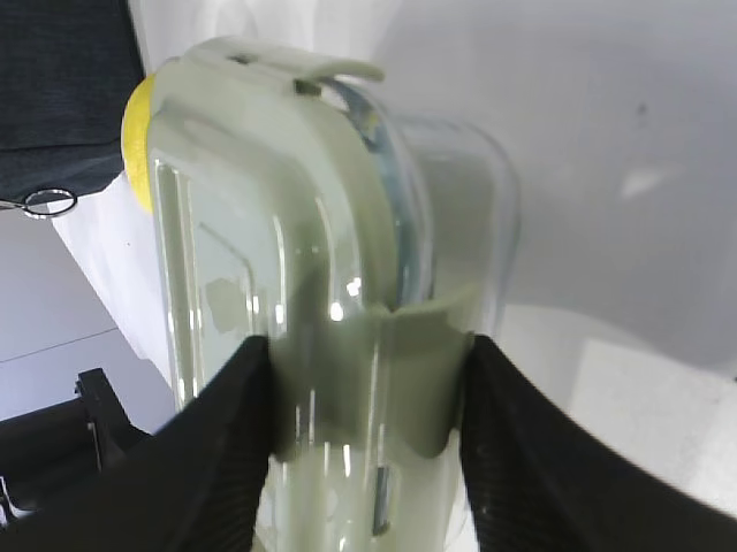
- farther from lens, point (96, 377) or the lunch box at (301, 299): Point (96, 377).
- foreground pick, point (633, 355) vs point (374, 277): Point (374, 277).
- lens-to-point (57, 20) distance: 286 mm.
- point (314, 319) depth (from camera): 89 mm.
- point (93, 79) distance from lens: 302 mm.
- viewer distance to point (683, 384): 111 mm.
- distance from point (93, 79) to the lunch box at (301, 299): 273 mm.
